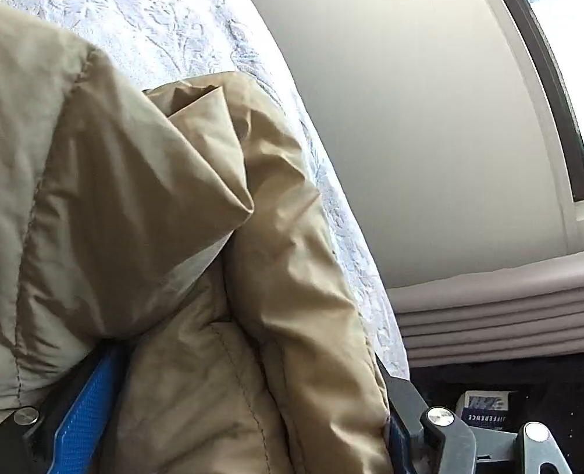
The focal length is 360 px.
distance from camera to the spot at (316, 75) (mm)? About 828 millimeters.
Work out how far the spot at (378, 77) is from the camera's viewpoint. (Unit: mm) I'd say 761 millimeters.
Taking 1800 millimeters as the threshold, is the spot at (275, 9) beyond it from the camera? No.
Give the 3D distance separating the spot at (312, 49) and the spot at (378, 77). (Unit: mm) Looks like 179 millimeters.
